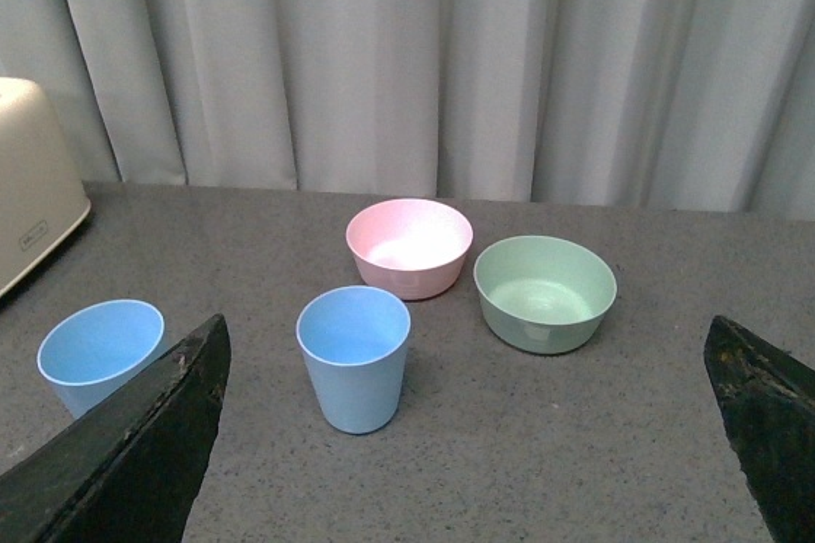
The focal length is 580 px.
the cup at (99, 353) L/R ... Left
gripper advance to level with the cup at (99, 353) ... 21.6 centimeters
